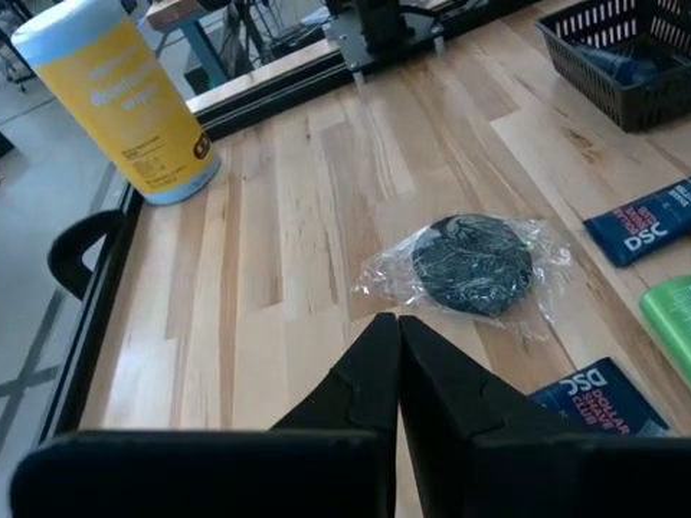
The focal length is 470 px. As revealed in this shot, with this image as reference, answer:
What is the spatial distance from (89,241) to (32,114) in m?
5.007

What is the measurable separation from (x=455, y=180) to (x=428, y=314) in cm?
14.0

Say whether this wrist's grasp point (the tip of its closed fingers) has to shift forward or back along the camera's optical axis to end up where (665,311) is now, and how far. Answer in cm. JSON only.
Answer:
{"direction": "forward", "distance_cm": 13.2}

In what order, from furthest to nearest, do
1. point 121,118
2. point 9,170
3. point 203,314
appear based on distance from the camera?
point 9,170 → point 121,118 → point 203,314

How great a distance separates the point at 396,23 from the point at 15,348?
7.447 ft

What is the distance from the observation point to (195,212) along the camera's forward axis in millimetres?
534

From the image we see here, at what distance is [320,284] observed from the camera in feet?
1.254

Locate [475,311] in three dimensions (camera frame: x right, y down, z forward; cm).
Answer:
(8.6, 3.5, 30.5)

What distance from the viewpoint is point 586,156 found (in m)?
0.367

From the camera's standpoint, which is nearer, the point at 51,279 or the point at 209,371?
the point at 209,371

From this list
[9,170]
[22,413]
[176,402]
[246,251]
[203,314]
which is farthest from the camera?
[9,170]

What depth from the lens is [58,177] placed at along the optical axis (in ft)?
10.799

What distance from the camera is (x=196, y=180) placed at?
0.555 metres

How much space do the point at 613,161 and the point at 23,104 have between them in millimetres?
5817

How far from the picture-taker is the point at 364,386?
70mm

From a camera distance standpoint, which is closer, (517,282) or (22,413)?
(517,282)

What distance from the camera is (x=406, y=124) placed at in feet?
1.623

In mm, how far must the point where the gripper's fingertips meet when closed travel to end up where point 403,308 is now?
228

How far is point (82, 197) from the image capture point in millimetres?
2924

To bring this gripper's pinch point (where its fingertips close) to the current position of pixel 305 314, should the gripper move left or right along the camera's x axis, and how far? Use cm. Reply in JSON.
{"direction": "left", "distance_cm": 4.3}

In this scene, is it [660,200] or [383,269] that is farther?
[383,269]

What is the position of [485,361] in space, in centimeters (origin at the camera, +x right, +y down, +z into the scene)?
(8.6, 6.3, 28.4)

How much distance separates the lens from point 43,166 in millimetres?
3551

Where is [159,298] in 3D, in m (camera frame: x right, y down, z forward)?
(-0.179, 0.038, 0.452)

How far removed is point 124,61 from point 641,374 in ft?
1.659

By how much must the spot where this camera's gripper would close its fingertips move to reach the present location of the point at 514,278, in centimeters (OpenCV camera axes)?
(10.0, -0.7, 19.9)

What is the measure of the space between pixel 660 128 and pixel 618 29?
14.1cm
